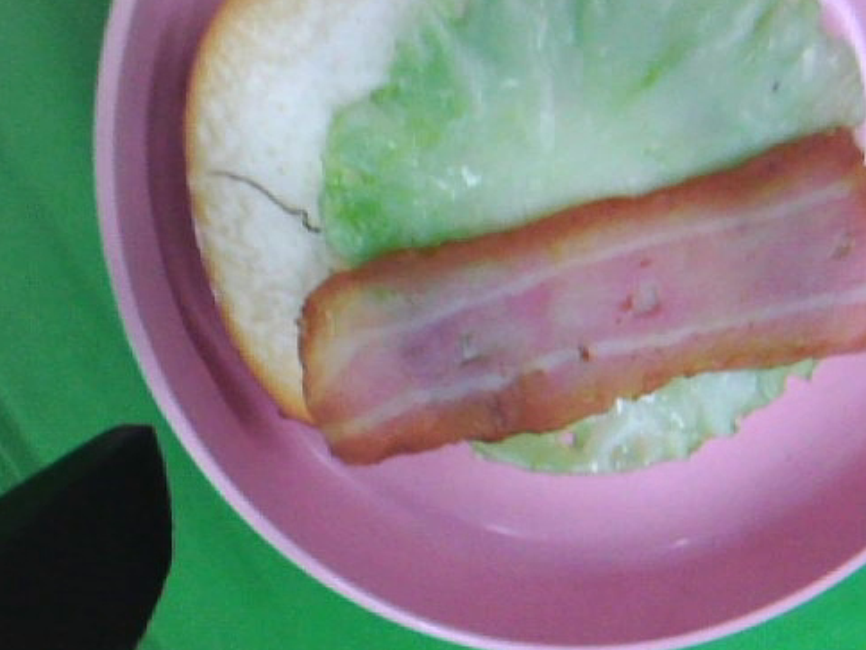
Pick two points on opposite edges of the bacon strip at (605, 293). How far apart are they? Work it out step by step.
True size: about 4.4 cm
Edge pixels: (581, 206), (633, 394)
Apparent size = sqrt((633 - 581)^2 + (394 - 206)^2) = 195 px
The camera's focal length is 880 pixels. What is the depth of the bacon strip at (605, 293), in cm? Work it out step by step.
Distance from the camera = focal length * true size / apparent size = 880 * 4.4 / 195 = 19.9 cm
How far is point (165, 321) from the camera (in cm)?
17.8
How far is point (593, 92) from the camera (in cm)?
18.3
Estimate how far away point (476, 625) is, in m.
0.200
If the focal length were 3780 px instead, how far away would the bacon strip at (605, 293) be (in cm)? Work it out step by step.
Distance from the camera = focal length * true size / apparent size = 3780 * 4.4 / 195 = 85.3 cm
